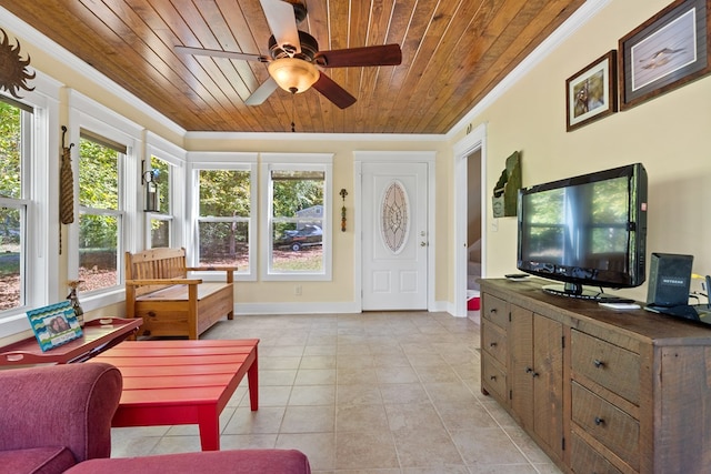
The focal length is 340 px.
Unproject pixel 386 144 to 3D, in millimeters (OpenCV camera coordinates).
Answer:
(426, -1287, 4703)

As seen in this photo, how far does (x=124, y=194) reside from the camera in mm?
3381

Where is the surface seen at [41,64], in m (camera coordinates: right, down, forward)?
(-2.20, -1.20, 2.36)

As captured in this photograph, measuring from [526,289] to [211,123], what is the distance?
394 cm

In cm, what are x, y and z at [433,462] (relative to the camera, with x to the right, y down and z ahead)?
(38, 110, 164)

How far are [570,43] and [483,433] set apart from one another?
2447 millimetres

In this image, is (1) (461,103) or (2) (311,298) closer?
(1) (461,103)

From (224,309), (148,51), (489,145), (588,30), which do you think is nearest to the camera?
(588,30)

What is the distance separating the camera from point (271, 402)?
223 cm

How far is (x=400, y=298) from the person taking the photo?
186 inches

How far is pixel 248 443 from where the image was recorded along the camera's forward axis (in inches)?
70.7

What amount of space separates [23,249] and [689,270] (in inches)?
147

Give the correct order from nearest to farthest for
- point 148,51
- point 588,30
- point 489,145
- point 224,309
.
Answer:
point 588,30 → point 148,51 → point 489,145 → point 224,309

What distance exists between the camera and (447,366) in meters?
2.79

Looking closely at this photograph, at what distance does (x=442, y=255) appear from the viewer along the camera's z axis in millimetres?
4711

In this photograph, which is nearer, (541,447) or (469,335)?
(541,447)

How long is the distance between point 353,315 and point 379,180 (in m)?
1.89

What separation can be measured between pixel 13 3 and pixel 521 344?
3.50 metres

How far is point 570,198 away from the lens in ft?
5.68

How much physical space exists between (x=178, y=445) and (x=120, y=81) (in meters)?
3.01

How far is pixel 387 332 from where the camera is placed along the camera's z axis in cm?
376

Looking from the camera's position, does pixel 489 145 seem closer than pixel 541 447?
No

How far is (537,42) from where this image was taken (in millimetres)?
2383
